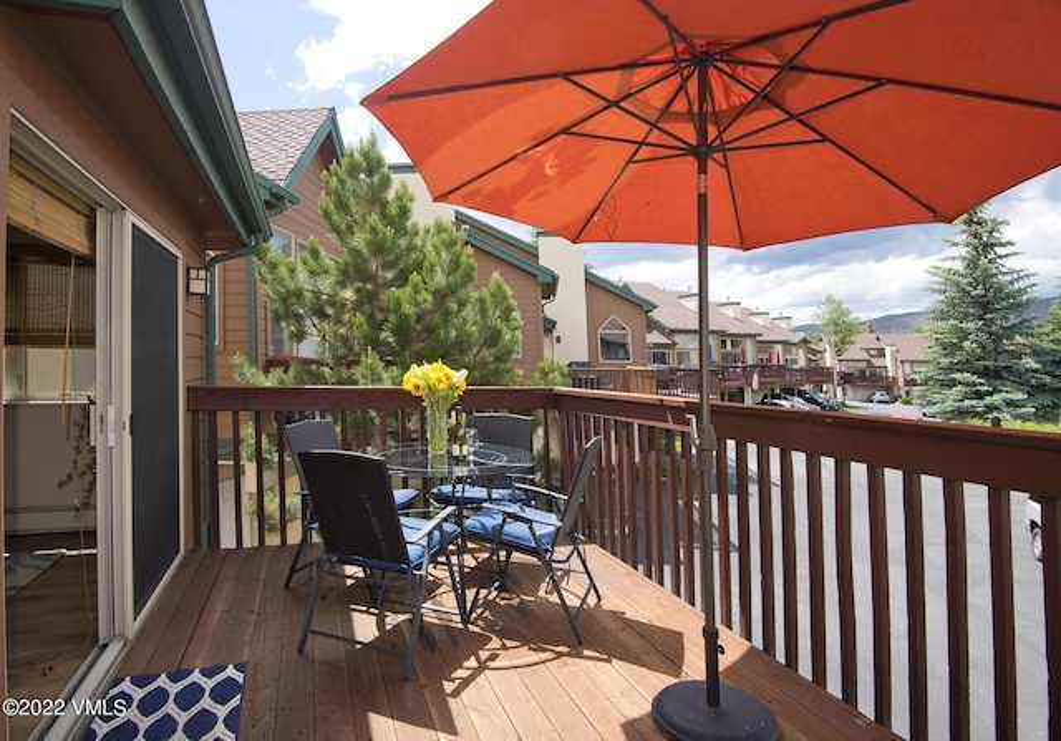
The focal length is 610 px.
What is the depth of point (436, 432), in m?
3.455
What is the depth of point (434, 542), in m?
2.884
